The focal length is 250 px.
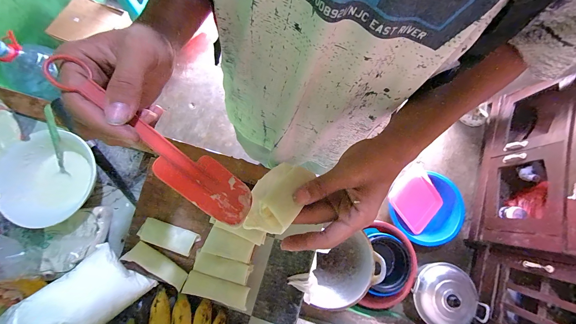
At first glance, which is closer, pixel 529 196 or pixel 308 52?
pixel 308 52

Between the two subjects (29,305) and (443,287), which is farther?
(443,287)

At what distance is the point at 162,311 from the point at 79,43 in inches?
15.41

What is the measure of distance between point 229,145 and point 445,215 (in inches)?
45.52

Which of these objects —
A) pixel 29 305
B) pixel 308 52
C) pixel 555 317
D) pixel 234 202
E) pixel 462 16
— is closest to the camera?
pixel 462 16

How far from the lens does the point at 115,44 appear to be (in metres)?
0.206

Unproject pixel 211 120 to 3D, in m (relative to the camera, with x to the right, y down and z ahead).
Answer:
(-0.415, -0.223, 1.365)

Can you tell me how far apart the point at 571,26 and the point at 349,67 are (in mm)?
211

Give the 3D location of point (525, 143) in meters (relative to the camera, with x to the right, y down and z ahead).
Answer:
(1.025, -0.080, 1.086)

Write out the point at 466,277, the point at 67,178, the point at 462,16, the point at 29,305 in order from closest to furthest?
the point at 462,16, the point at 29,305, the point at 67,178, the point at 466,277

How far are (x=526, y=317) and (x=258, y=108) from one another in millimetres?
1340

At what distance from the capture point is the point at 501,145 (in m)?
1.225

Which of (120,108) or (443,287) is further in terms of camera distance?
(443,287)

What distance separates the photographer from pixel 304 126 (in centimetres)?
35.5

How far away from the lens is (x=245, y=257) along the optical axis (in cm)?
41.1

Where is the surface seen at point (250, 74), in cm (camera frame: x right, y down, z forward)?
(-4.8, -11.1, 31.8)

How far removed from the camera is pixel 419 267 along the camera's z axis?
1143 mm

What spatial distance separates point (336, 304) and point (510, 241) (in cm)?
77.6

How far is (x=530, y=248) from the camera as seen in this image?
97.0cm

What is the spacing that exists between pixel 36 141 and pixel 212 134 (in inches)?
36.48

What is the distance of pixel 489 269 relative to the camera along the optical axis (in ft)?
3.703

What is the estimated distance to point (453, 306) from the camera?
103.3 centimetres

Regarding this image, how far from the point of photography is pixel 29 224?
1.315 ft
